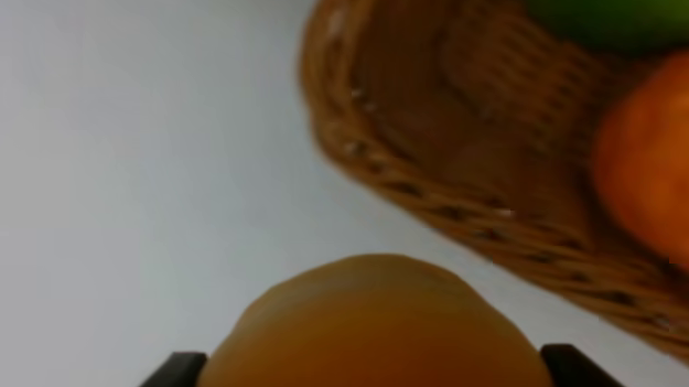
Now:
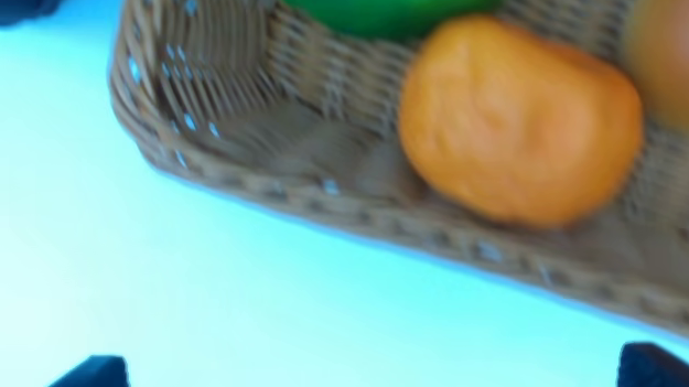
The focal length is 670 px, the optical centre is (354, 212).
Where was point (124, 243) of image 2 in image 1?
[227, 208]
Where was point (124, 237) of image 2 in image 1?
[228, 202]
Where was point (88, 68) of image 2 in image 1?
[228, 6]
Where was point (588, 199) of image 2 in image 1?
out of view
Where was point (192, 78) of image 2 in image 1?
[378, 54]
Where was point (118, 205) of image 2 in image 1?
[230, 166]
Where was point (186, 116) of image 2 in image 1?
[369, 98]
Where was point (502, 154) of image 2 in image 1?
out of view
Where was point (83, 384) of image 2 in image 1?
on the gripper
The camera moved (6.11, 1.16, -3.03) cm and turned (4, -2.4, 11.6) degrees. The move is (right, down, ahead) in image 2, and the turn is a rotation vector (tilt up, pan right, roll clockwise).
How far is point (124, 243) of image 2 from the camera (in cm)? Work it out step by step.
Same point in image 1: (227, 208)
Lens distortion: small
Corrected for the turn = (227, 208) rotated by (-4, 2.4, -11.6) degrees = (262, 277)
Disparity in x = 262 - 124 = 138 px
Pixels from centre = 262 - 354 = -92 px
Depth = (focal length * move right - pixels from centre * move ahead) / disparity = (670 * 6.11 - (-92) * (-3.03)) / 138 = (4093.7 - 278.76) / 138 = 3814.94 / 138 = 27.6 cm
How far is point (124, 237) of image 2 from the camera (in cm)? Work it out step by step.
Same point in image 1: (228, 202)
Lens distortion: small
Corrected for the turn = (228, 202) rotated by (-4, 2.4, -11.6) degrees = (262, 271)
Disparity in x = 262 - 124 = 138 px
Pixels from centre = 262 - 354 = -92 px
Depth = (focal length * move right - pixels from centre * move ahead) / disparity = (670 * 6.11 - (-92) * (-3.03)) / 138 = (4093.7 - 278.76) / 138 = 3814.94 / 138 = 27.6 cm
